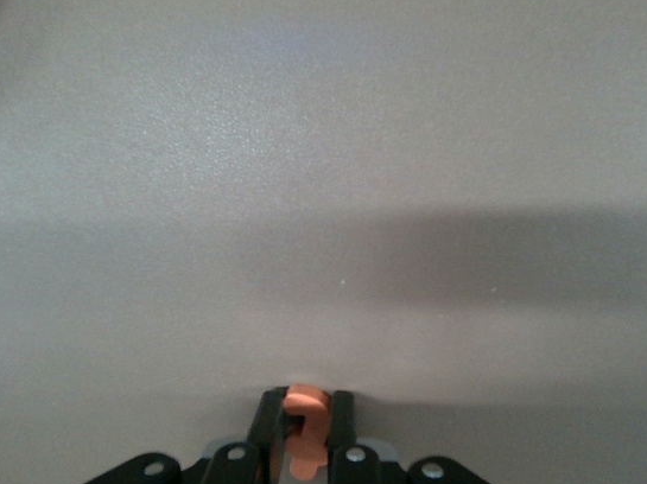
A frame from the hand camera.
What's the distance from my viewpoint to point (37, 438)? 179 mm.
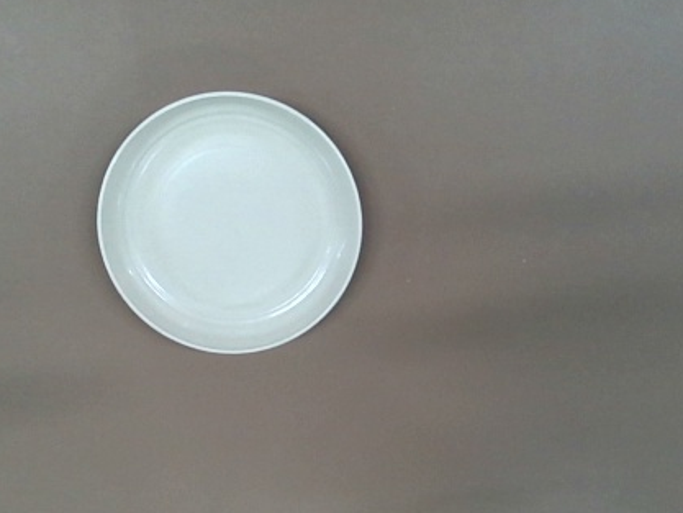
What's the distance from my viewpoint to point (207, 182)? 480 mm.
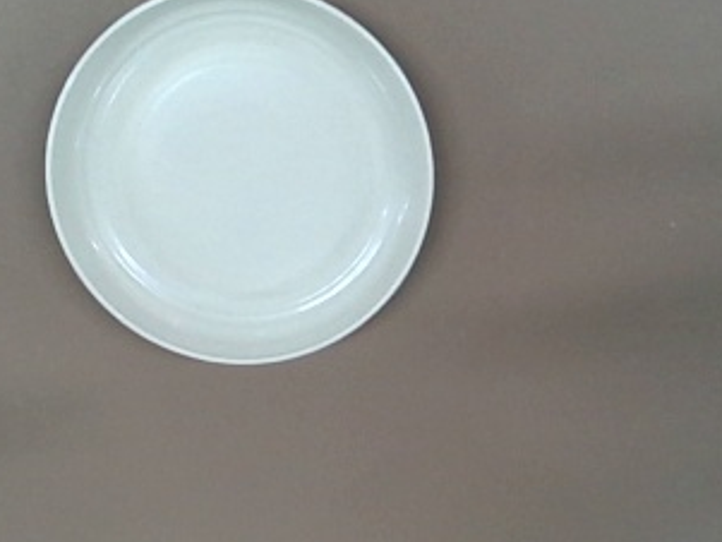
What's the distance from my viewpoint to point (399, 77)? 463 mm.
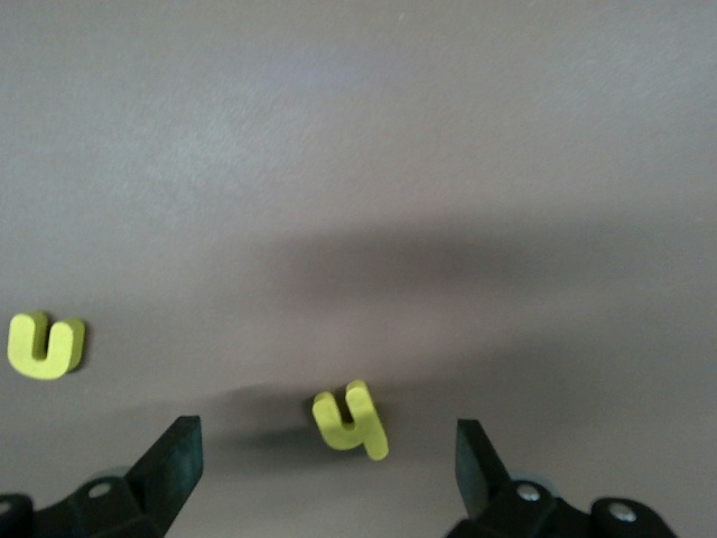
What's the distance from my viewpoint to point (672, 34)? 165 mm.
